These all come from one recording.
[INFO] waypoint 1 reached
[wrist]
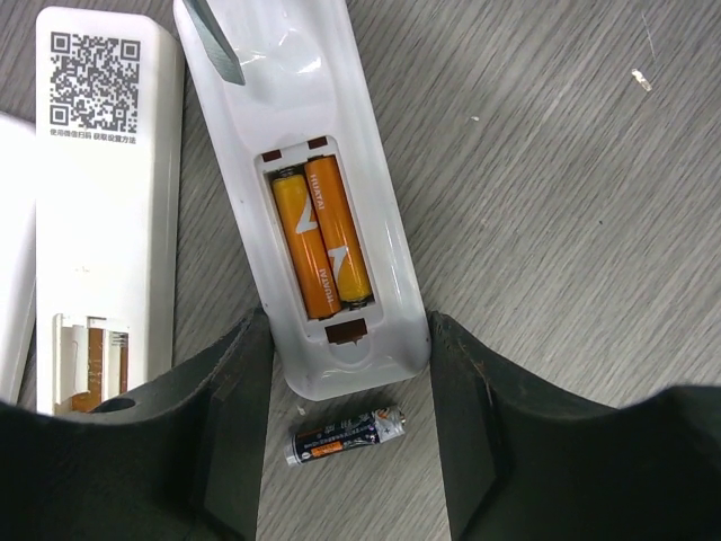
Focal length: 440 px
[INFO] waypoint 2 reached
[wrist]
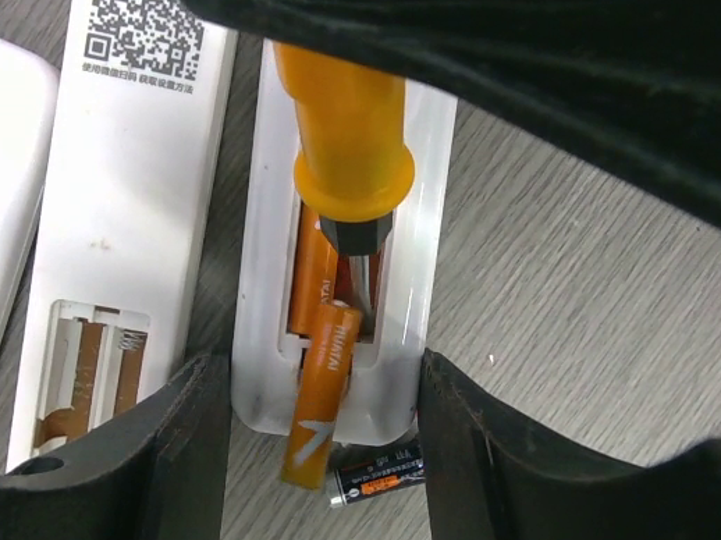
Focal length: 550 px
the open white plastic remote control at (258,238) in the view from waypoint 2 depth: 13 centimetres
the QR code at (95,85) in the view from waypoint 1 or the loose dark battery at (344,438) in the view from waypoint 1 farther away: The loose dark battery
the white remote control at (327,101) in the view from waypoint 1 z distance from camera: 12 centimetres
